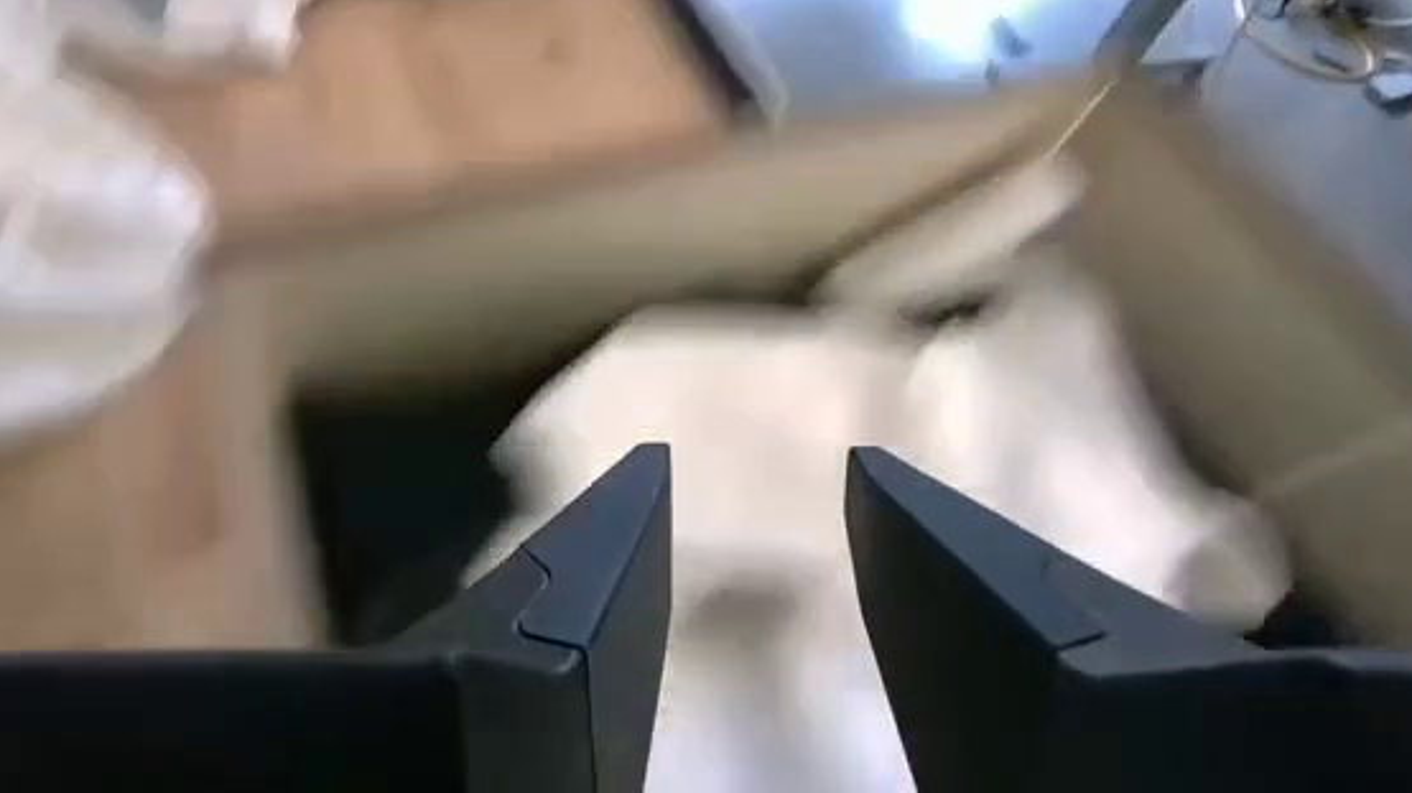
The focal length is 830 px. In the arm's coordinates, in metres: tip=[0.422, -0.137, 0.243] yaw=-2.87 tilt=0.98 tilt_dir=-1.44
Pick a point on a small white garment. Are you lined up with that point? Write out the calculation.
Small white garment: at (1005, 401)
Where the gripper would land if lowered straight down: (570, 751)
Offset right in the image ≈ 0.094 m
Offset up in the image ≈ 0.066 m
Image right, in the arm's axes = (cos(yaw), sin(yaw)) = (cos(-2.87), sin(-2.87)) = (-0.963, -0.268)
Image up, in the arm's axes = (-sin(yaw), cos(yaw)) = (0.268, -0.963)
Move = offset right * image right + offset up * image up = 0.094 * (-0.963, -0.268) + 0.066 * (0.268, -0.963) = (-0.073, -0.089) m
Goal = tip + move = (0.422, -0.137) + (-0.073, -0.089) = (0.349, -0.226) m
Distance to move = sqrt((-0.073)^2 + (-0.089)^2) = 0.115 m
Lined up (within 0.02 m)? 0.115 >= 0.02, so no
